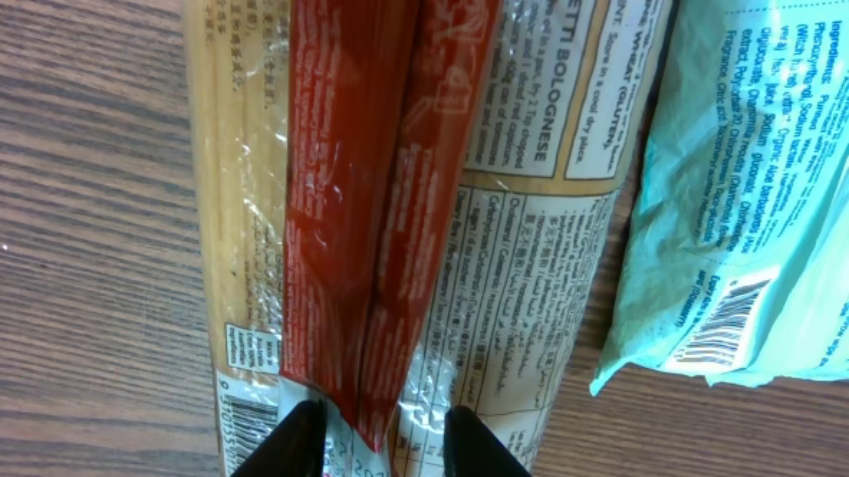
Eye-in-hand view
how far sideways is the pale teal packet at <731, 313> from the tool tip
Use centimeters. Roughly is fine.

Roughly 7 centimeters right for the pale teal packet at <731, 313>.

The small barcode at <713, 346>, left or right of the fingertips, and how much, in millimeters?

I'd say 73 millimeters right.

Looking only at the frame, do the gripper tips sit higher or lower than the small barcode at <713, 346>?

In the frame, the gripper tips appear lower than the small barcode at <713, 346>.

